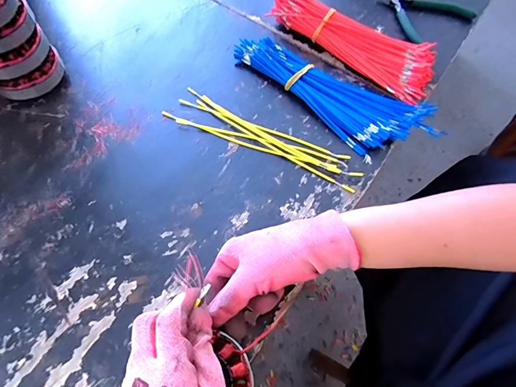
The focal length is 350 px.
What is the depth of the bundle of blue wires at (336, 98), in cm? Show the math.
Edges: (233, 51), (439, 134)
Real span ≈ 29.3 cm
Apparent span = sqrt((439 - 233)^2 + (134 - 51)^2) = 222 px
Distance from the camera = focal length * real span / apparent span = 350 * 29.3 / 222 = 46.2 cm
